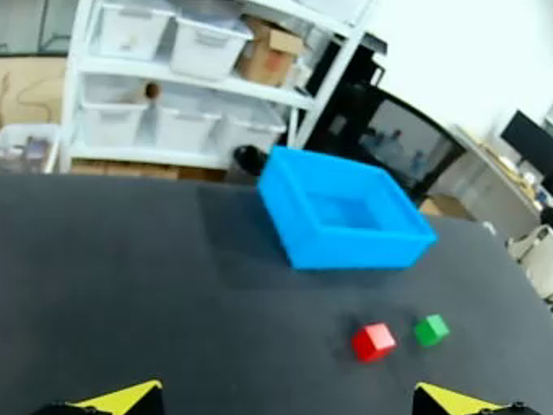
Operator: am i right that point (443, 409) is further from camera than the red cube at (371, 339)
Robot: No
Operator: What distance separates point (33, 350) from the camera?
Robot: The image puts point (33, 350) at a depth of 200 millimetres.
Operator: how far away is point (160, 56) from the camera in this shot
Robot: In this image, the depth of point (160, 56) is roughly 1295 millimetres.
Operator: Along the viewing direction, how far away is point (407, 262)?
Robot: Point (407, 262) appears at a camera distance of 496 millimetres.
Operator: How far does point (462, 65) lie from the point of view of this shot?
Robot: From the lens, point (462, 65) is about 2162 millimetres away.
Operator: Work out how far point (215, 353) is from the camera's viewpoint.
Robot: Measured from the camera, point (215, 353) is 273 millimetres away.
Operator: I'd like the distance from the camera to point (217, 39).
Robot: In this image, the depth of point (217, 39) is roughly 1188 millimetres.
